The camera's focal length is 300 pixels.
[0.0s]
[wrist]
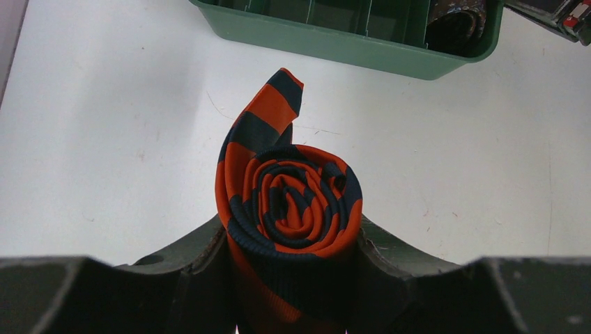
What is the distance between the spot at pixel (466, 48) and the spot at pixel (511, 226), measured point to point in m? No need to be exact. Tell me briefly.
Close to 0.22 metres.
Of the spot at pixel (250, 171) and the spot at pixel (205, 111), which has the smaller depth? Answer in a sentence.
The nearer one is the spot at pixel (250, 171).
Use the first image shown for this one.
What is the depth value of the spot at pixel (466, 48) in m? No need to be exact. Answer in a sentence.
The spot at pixel (466, 48) sits about 0.31 metres away.
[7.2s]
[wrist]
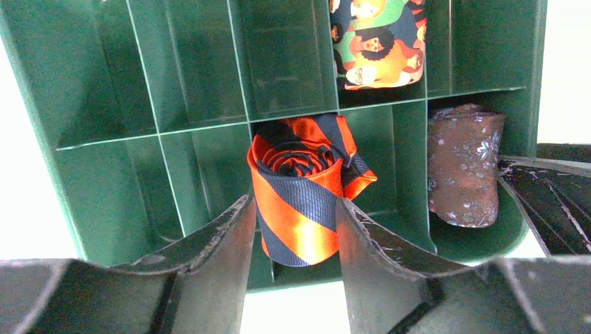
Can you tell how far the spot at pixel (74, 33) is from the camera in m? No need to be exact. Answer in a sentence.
That's 0.21 metres.
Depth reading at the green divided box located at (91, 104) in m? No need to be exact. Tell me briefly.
About 0.22 metres from the camera.
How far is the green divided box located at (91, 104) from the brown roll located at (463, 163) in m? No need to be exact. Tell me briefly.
0.26 metres or so.
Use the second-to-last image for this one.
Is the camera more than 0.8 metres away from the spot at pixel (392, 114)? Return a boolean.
False
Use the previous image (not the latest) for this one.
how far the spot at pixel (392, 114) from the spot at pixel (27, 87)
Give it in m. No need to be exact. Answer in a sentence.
I'd say 0.43 metres.
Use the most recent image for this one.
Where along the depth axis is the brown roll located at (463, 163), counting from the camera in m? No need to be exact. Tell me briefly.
Close to 0.19 metres.
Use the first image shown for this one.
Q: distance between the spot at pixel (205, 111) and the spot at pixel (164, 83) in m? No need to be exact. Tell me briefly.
roughly 0.06 metres
